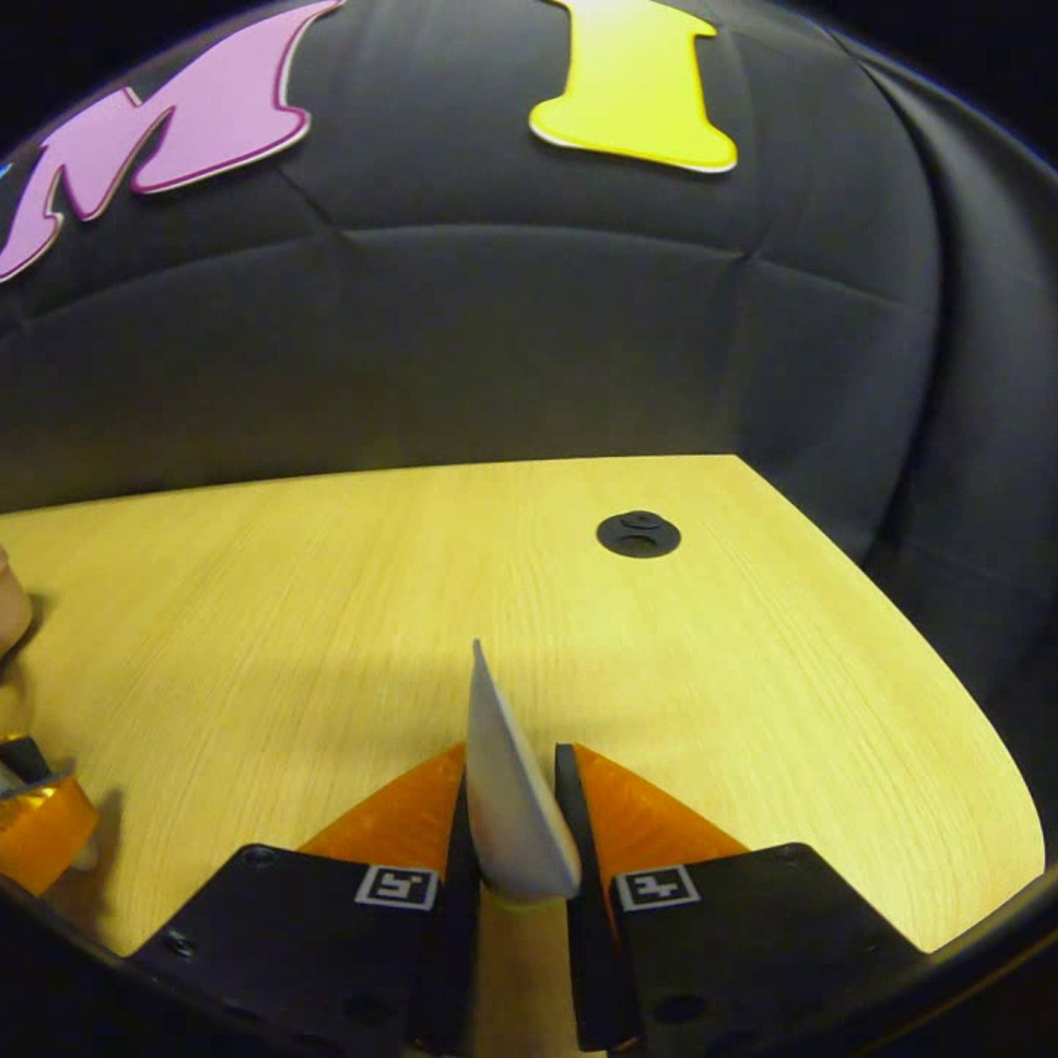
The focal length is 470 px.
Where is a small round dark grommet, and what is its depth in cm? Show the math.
Position in the image: (638, 535)
Opposite edges: (595, 534), (679, 534)
Span in the image = 679 - 595 = 84 px
Physical span ≈ 5.6 cm
Distance from the camera = focal length × physical span / span in the image = 470 × 5.6 / 84 = 31.3 cm
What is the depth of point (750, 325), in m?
0.322
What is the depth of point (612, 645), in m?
0.212
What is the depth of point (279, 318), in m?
0.282
